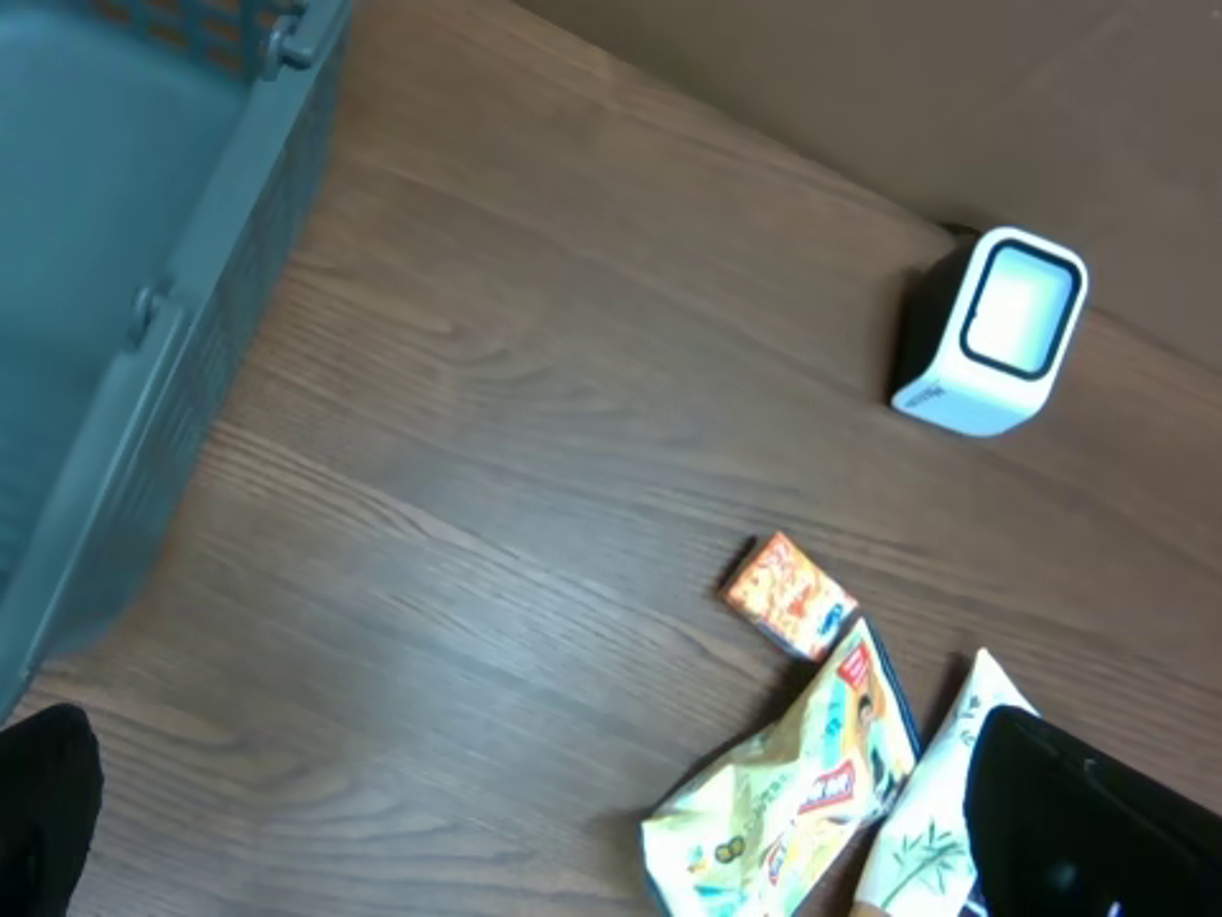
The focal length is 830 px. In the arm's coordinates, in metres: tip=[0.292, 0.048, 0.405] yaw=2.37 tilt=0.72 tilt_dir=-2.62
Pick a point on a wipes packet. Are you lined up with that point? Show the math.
Wipes packet: at (754, 826)
Where the gripper would land if it went straight down: (348, 672)
Error right in the picture ≈ 0.231 m
Error up in the picture ≈ -0.085 m
Picture right, in the arm's axes = (cos(yaw), sin(yaw)) = (cos(2.37), sin(2.37)) = (-0.717, 0.697)
Picture up, in the arm's axes = (-sin(yaw), cos(yaw)) = (-0.697, -0.717)
Move = error right × picture right + error up × picture up = 0.231 × (-0.717, 0.697) + (-0.085) × (-0.697, -0.717) = (-0.106, 0.222) m
New position = tip + move = (0.292, 0.048) + (-0.106, 0.222) = (0.186, 0.270) m
Distance to move = √((-0.106)² + 0.222²) = 0.246 m
Lined up (within 0.02 m)? 0.246 ≥ 0.02, so no
